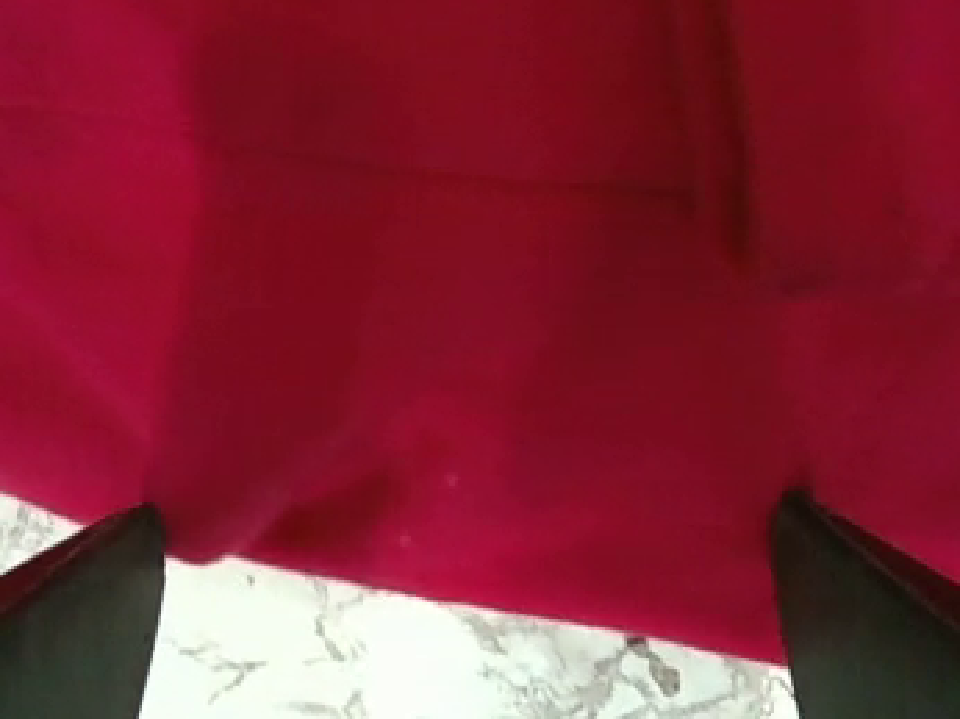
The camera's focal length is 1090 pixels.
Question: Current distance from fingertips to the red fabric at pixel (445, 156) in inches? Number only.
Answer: 2.0

